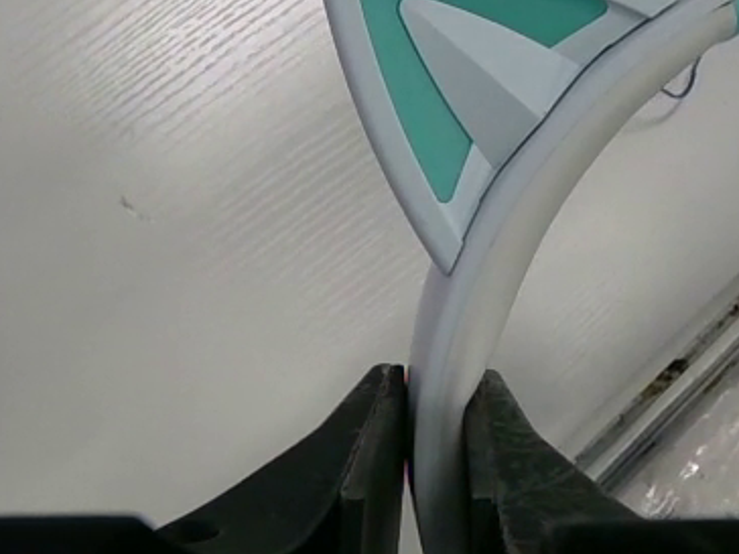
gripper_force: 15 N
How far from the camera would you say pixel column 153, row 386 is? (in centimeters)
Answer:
31.2 cm
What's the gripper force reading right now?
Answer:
The gripper force reads 15 N.
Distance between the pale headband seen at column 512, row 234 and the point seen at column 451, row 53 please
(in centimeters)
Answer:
2.7 cm
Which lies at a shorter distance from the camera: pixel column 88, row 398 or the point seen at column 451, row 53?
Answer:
The point seen at column 451, row 53
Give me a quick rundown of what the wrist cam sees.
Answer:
A dark two-jaw gripper is closed around a pale curved band that has a pointed grey and green piece attached to it. Behind it is a whitish surface with a faint wood-grain texture. Some shiny clear plastic shows at the lower right.
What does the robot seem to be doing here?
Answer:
Gripping a curved, headband-like item
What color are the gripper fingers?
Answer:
The gripper fingers are black.
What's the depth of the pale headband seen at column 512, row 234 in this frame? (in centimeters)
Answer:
11.5 cm
